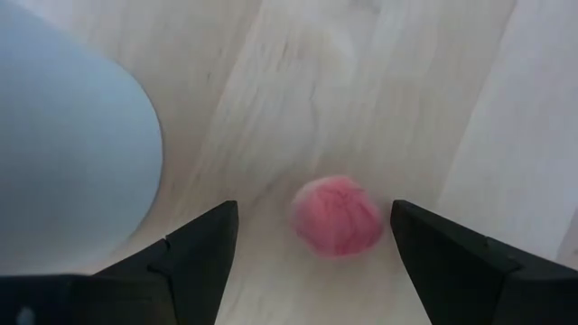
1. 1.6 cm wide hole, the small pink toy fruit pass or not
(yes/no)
No
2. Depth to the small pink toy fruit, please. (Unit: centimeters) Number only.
11.0
